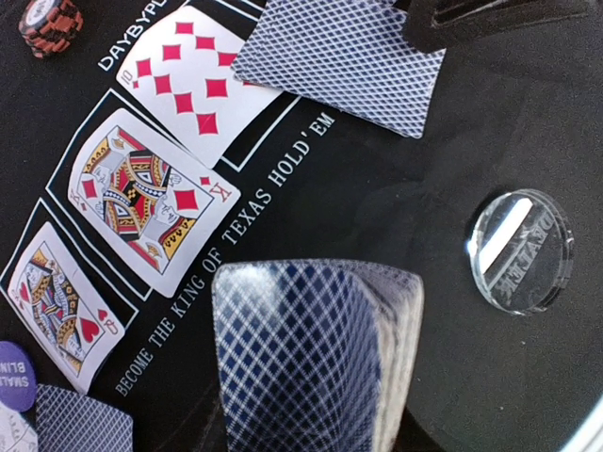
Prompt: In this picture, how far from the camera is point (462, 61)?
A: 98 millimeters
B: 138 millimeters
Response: B

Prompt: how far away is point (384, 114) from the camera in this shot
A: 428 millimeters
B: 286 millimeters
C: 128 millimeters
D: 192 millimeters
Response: C

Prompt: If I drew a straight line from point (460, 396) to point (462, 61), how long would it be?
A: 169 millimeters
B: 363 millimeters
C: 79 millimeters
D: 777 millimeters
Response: A

